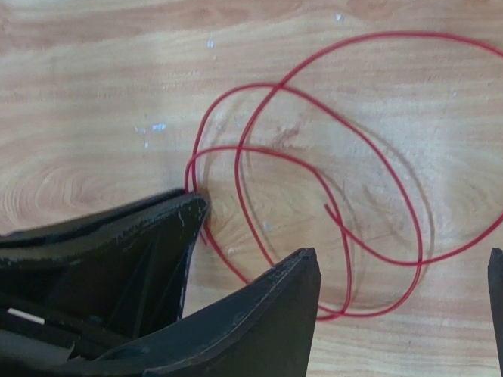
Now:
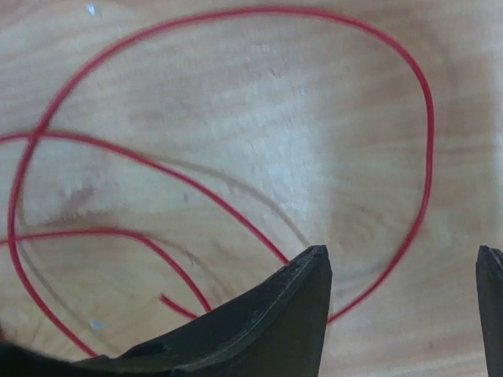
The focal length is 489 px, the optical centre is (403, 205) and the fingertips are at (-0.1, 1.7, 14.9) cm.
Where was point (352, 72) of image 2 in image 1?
[491, 88]
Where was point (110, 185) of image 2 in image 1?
[309, 130]
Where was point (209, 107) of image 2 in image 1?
[390, 92]
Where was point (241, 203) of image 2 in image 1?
[391, 162]
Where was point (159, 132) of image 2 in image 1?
[353, 102]
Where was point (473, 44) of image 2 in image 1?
out of view
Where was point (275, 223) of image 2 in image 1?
[409, 183]
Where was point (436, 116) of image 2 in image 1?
out of view
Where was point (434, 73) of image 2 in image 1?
out of view
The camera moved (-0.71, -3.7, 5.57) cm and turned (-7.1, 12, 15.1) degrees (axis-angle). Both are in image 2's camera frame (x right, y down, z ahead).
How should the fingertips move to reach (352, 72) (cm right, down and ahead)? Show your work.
In image 1: (491, 88)
Lens distortion: small
Corrected for the turn = (491, 88) rotated by (7.1, -12, -15.1) degrees = (348, 17)
Parallax in y = 17 - 72 = -55 px
Pixels from centre = 17 - 205 = -188 px
Depth = (focal length * move down - pixels from centre * move ahead) / parallax = (489 * (-3.7) - (-188) * 5.57) / (-55) = (-1809.3 - (-1047.16)) / (-55) = -762.14 / (-55) = 13.9 cm
Right of the camera = (x - centre x) * depth / focal length = (352 - 403) * 13.9 / 489 = -1.4 cm
Down from the camera = (y - centre y) * depth / focal length = (72 - 205) * 13.9 / 489 = -3.8 cm
From the fingertips = (right, down, depth) - fingertips = (-1.4, -3.8, 13.9) - (-0.1, 1.7, 14.9) = (-1.3, -5.5, -1.0) cm
Between the fingers? no
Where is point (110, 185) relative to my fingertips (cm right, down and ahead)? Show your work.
In image 1: (309, 130)
Lens distortion: small
Corrected for the turn = (309, 130) rotated by (7.1, -12, -15.1) degrees = (167, 104)
Parallax in y = 104 - 185 = -81 px
Pixels from centre = 104 - 205 = -101 px
Depth = (focal length * move down - pixels from centre * move ahead) / parallax = (489 * (-3.7) - (-101) * 5.57) / (-81) = (-1809.3 - (-562.57)) / (-81) = -1246.73 / (-81) = 15.4 cm
Right of the camera = (x - centre x) * depth / focal length = (110 - 403) * 15.4 / 489 = -9.2 cm
Down from the camera = (y - centre y) * depth / focal length = (185 - 205) * 15.4 / 489 = -0.6 cm
From the fingertips = (right, down, depth) - fingertips = (-9.2, -0.6, 15.4) - (-0.1, 1.7, 14.9) = (-9.1, -2.3, 0.5) cm
Between the fingers? no
